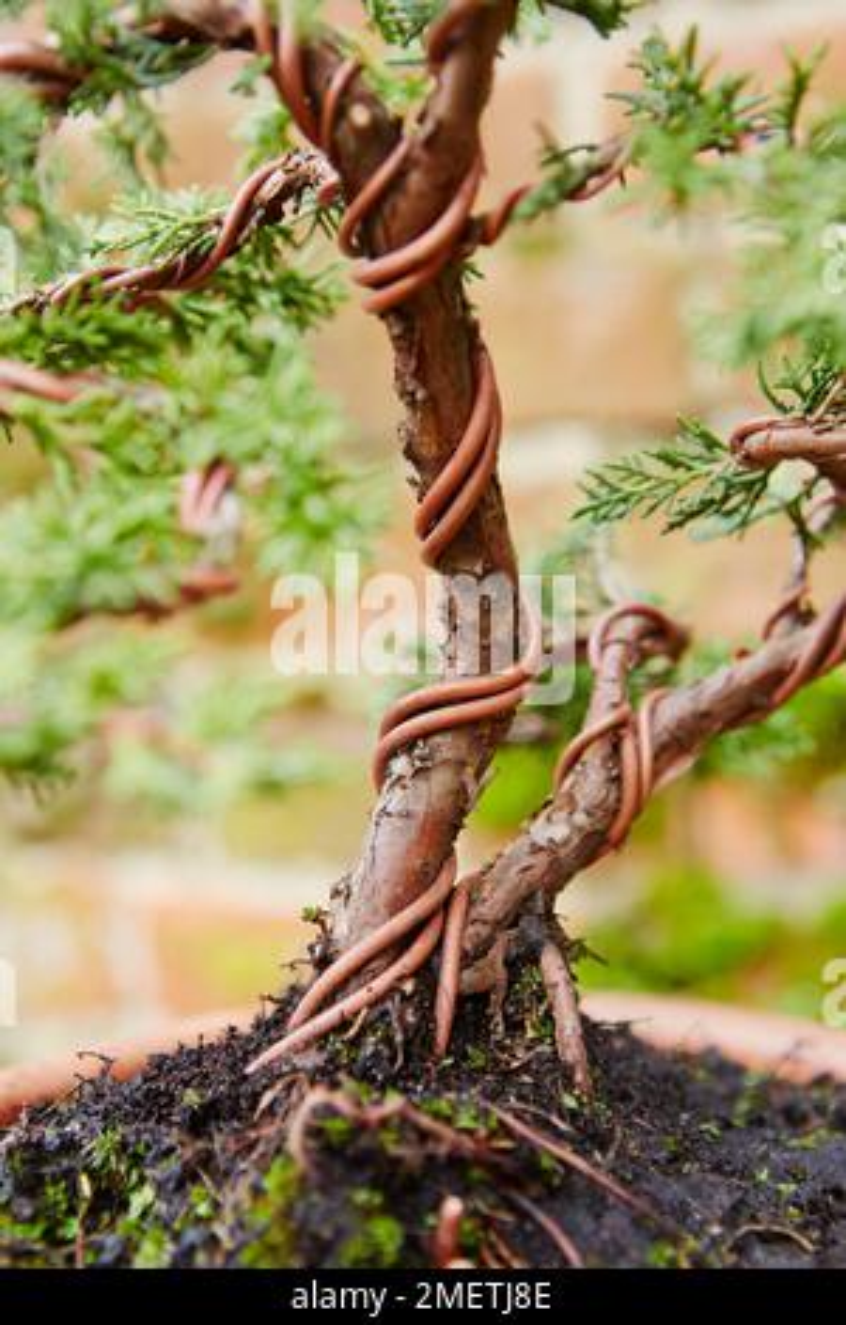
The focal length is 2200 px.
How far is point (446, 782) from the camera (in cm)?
57.0
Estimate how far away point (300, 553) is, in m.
0.66
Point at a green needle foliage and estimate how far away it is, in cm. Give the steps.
Position in the image: (681, 486)
Endpoints: (585, 486), (768, 486)
Apparent size = 768 - 585 = 183 px
Actual size: about 4.7 cm
Depth = focal length * actual size / apparent size = 2200 * 4.7 / 183 = 56.5 cm
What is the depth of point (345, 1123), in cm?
51.2
